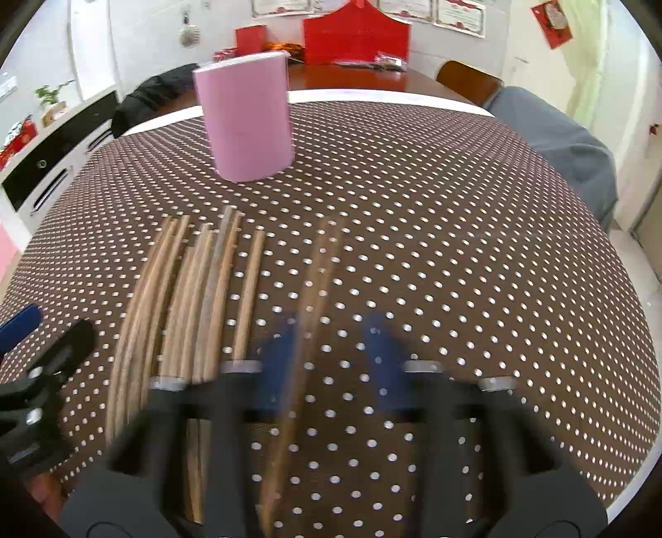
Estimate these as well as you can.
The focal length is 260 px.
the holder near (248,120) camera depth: 6.9 inches
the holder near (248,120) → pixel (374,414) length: 8.4 inches
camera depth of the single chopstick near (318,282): 5.8 inches
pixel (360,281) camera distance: 5.8 inches
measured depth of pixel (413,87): 19.7 inches
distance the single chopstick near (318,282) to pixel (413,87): 23.1 inches
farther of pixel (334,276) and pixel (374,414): Pixel (334,276)
